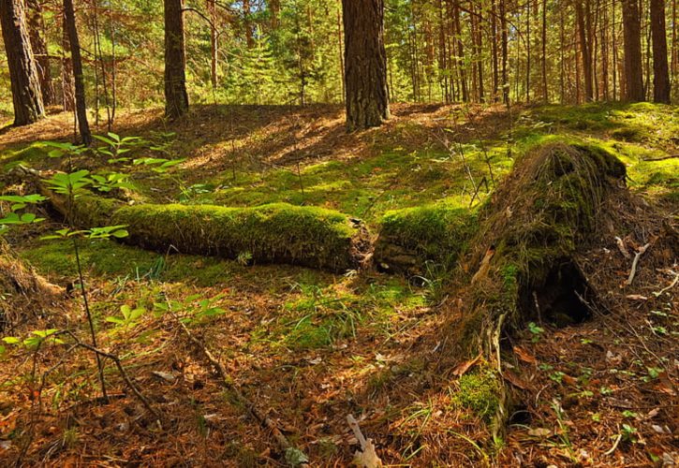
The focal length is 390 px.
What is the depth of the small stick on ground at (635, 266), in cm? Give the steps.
Opposite edges: (646, 243), (625, 284)
Real size ≈ 32.1 cm
Size in the image = √((646 - 625)² + (284 - 243)²) = 46 px
Depth = focal length × real size / size in the image = 390 × 32.1 / 46 = 272.2 cm
